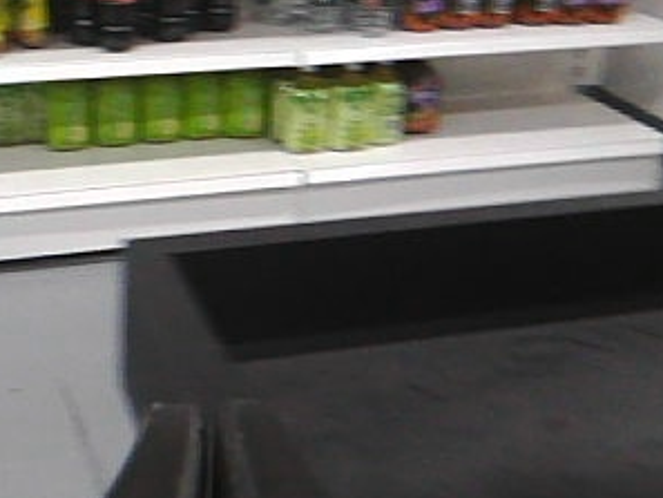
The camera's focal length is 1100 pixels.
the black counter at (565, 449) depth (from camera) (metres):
0.64
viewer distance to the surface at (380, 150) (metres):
2.54
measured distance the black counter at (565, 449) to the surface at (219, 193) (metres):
1.77
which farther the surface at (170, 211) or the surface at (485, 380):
surface at (170, 211)
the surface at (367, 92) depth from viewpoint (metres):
2.47
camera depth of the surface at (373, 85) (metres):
2.47
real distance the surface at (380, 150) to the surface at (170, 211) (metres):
0.51
